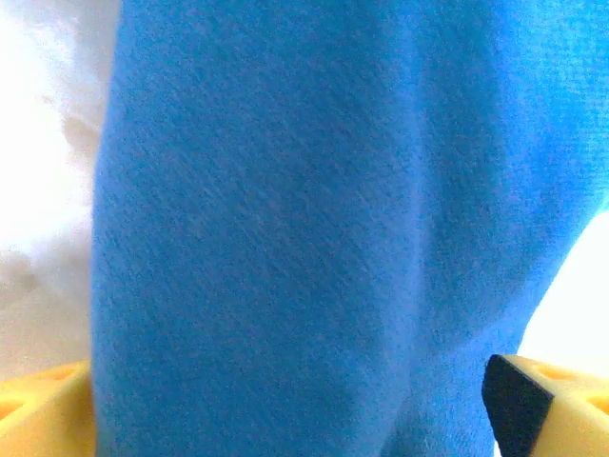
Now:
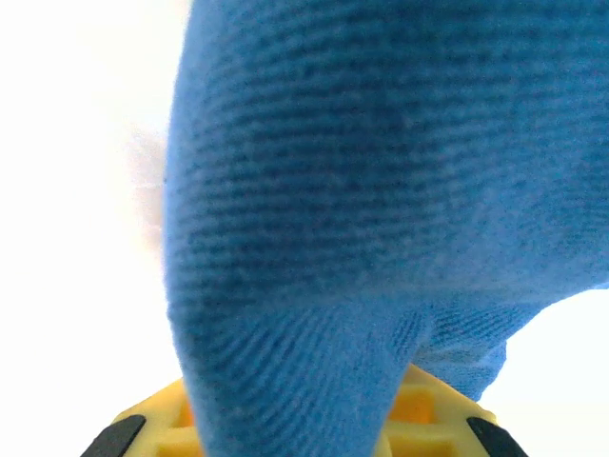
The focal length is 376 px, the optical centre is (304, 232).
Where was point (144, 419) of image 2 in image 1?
on the gripper
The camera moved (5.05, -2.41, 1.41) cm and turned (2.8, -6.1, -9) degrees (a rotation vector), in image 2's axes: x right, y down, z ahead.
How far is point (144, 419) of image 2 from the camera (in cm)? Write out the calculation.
In image 1: it moves with the camera, so can't triangulate
Estimated depth ≈ 6.2 cm
